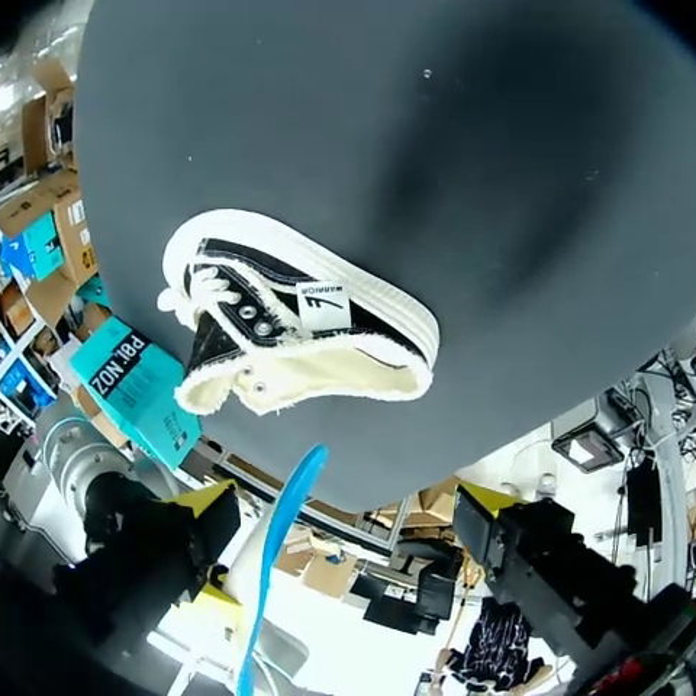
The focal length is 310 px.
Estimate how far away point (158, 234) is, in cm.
28.3
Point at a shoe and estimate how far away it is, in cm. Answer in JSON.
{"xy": [295, 326], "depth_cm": 19.4}
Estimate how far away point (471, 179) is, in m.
0.144
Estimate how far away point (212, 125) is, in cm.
16.9
